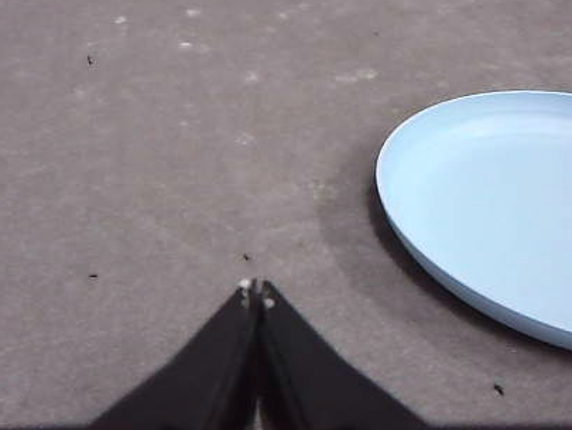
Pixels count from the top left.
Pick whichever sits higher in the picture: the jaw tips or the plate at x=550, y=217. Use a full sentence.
The plate at x=550, y=217 is higher in the picture.

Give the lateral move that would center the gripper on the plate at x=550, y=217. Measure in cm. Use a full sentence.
To be in line with the plate at x=550, y=217, the fingertips should slide 14.9 centimetres right.

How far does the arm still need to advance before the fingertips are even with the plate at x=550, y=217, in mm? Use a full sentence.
Only counting the approach direction, the plate at x=550, y=217 is forward of the fingertip plane by 184 millimetres.

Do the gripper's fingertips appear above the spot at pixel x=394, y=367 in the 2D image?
Yes.

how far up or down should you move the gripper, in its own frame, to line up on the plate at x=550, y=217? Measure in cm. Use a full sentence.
In the tool frame, the vertical correction needed to align with the plate at x=550, y=217 is 6.4 centimetres down.

